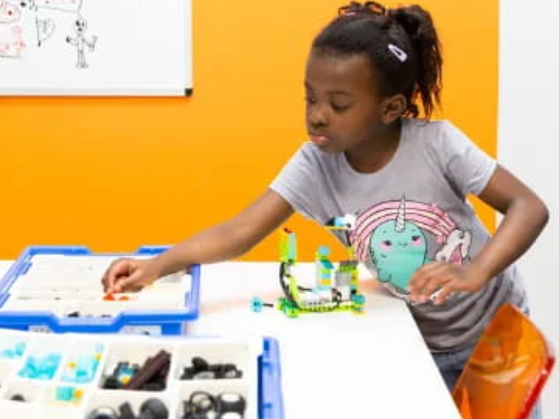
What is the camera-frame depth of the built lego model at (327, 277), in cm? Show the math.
Opposite edges: (251, 301), (365, 301)
Real size parallel to the image plane ≈ 18.7 cm
Apparent size = 365 - 251 = 114 px
Focal length ≈ 850 px
Distance = focal length * real size / apparent size = 850 * 18.7 / 114 = 139.4 cm
